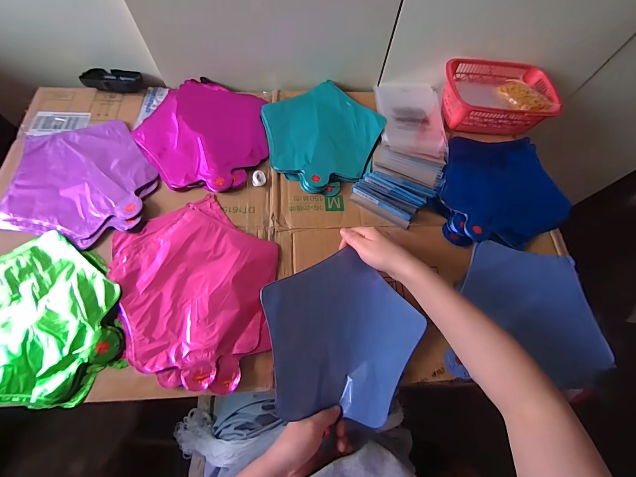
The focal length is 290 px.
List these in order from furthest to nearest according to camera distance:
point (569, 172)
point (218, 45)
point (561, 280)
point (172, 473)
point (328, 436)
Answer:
1. point (569, 172)
2. point (172, 473)
3. point (218, 45)
4. point (561, 280)
5. point (328, 436)

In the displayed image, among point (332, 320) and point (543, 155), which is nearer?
point (332, 320)

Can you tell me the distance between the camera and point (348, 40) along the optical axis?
2.051 feet

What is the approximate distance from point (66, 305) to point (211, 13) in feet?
1.829

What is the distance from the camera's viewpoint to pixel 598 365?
45.7cm

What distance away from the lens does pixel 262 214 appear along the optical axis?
0.514 metres

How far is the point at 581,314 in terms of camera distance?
0.486 m

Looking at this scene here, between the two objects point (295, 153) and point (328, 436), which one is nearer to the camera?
point (328, 436)

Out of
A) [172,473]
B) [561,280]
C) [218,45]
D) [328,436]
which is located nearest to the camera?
[328,436]

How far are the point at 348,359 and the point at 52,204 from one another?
54.9 cm

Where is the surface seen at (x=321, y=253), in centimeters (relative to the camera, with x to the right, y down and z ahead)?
(0.6, 2.6, 49.5)

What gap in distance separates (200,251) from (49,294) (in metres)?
0.218

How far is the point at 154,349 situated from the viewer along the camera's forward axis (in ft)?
1.343

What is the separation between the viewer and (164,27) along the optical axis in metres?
0.541

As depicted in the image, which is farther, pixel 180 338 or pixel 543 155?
pixel 543 155

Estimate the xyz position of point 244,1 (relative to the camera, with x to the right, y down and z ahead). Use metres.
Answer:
(-0.141, -0.453, 0.565)

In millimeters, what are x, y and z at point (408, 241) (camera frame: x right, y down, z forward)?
(156, 6, 509)

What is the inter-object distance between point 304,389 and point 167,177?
42.0 cm

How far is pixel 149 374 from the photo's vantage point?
15.77 inches

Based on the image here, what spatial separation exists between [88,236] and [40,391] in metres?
0.220

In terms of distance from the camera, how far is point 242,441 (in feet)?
1.599

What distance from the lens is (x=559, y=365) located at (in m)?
0.466

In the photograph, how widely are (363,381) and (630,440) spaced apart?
1977mm
